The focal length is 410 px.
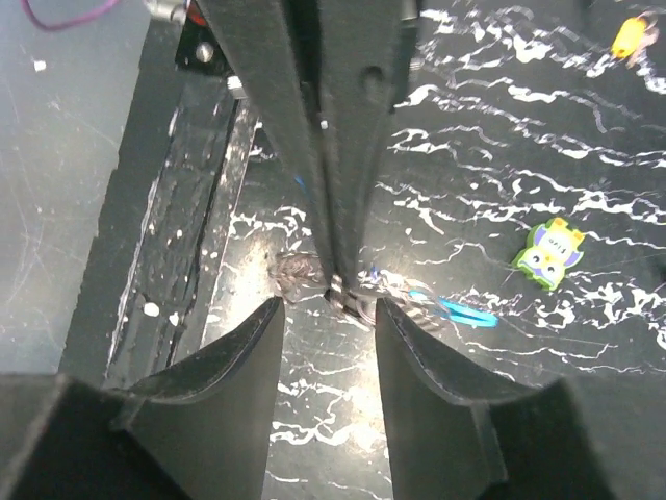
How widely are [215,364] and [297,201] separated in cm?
38.6

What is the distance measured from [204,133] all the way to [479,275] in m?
0.353

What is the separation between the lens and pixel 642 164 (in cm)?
45.7

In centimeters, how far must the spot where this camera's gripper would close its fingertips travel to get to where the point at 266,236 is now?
32.2

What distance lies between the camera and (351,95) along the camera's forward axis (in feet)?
0.387

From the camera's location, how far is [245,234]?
461 millimetres

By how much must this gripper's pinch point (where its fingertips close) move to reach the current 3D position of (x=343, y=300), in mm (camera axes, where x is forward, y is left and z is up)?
(19, -6, 1)

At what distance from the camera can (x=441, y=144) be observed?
0.464m

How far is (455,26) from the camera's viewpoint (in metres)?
0.474

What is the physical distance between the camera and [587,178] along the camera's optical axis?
457 millimetres

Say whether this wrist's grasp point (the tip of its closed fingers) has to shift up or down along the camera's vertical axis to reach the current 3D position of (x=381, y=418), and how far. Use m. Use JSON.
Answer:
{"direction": "down", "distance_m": 0.158}

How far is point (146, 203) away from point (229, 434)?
1.466ft

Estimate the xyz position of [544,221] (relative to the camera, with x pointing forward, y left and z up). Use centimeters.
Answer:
(45.4, -23.7, 3.7)

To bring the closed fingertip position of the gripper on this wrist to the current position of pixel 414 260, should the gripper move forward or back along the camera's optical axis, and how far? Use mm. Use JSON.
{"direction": "forward", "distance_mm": 305}

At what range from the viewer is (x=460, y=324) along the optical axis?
1.469 ft

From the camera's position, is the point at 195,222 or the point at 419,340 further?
the point at 195,222

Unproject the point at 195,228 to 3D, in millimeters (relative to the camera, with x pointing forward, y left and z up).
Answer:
(468, 159, 29)

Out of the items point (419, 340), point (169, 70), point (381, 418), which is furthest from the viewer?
point (169, 70)

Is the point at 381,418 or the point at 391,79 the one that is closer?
the point at 391,79

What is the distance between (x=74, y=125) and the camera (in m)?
0.477

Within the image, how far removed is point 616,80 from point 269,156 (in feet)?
1.344

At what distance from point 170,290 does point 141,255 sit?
2.04 inches

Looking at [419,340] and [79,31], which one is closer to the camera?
[419,340]

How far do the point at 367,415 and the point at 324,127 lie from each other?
0.378 metres

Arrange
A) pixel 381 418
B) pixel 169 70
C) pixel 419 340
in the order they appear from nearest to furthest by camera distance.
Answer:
1. pixel 419 340
2. pixel 381 418
3. pixel 169 70

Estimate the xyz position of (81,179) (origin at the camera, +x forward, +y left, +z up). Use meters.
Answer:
(0.471, 0.294, 0.087)

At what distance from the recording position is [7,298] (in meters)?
0.462
